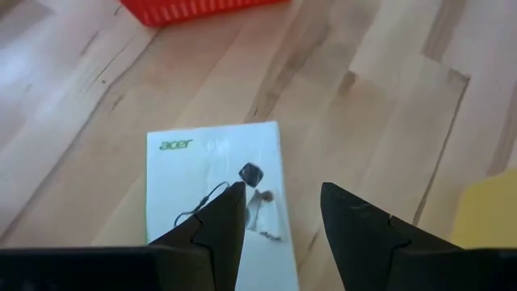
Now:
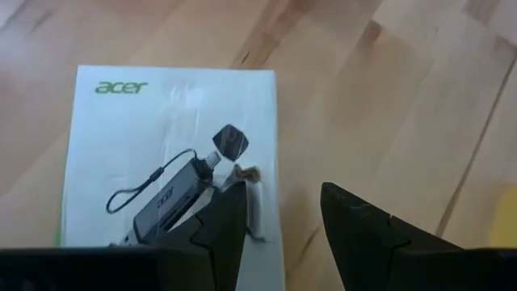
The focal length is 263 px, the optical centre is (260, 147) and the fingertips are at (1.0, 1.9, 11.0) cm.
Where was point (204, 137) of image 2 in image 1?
[233, 173]
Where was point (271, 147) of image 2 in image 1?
[278, 176]
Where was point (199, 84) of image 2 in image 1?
[226, 136]
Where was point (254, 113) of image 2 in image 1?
[265, 153]
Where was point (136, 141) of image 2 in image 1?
[189, 180]
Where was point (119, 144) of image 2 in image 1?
[178, 183]
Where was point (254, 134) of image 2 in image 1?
[266, 168]
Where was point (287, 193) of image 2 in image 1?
[295, 207]
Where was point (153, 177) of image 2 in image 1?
[202, 203]
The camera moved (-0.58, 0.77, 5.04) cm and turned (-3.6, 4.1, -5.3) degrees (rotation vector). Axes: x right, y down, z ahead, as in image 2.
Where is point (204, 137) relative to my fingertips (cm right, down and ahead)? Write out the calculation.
Match in image 1: (233, 173)
Lens distortion: small
With the camera's turn undone = (233, 173) rotated by (3.6, -4.1, 5.3) degrees = (212, 153)
Parallax in y = 153 - 137 = 16 px
Pixels from centre = 153 - 147 = 6 px
Depth = (focal length · move down - pixels from centre · move ahead) / parallax = (263 · 0.77 - 6 · 5.04) / 16 = (202.51 - 30.24) / 16 = 172.27 / 16 = 10.8 cm
Right of the camera = (x - centre x) · depth / focal length = (204 - 260) · 10.8 / 263 = -2.3 cm
Down from the camera = (y - centre y) · depth / focal length = (137 - 147) · 10.8 / 263 = -0.4 cm
From the fingertips = (right, down, depth) - fingertips = (-2.3, -0.4, 10.8) - (1.0, 1.9, 11.0) = (-3.3, -2.3, -0.2) cm
Would closing now pinch that exact spot? no
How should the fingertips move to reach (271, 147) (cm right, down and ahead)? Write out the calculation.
Match in image 1: (278, 176)
Lens distortion: small, but the shift is too small to rely on once the turn is undone
Depth by eye ≈ 11.0 cm
Right of the camera = (x - centre x) · depth / focal length = (271 - 260) · 11.0 / 263 = 0.5 cm
Down from the camera = (y - centre y) · depth / focal length = (147 - 147) · 11.0 / 263 = 0.0 cm
From the fingertips = (right, down, depth) - fingertips = (0.5, 0.0, 11.0) - (1.0, 1.9, 11.0) = (-0.5, -1.9, 0.0) cm
Would closing now pinch that exact spot? maybe
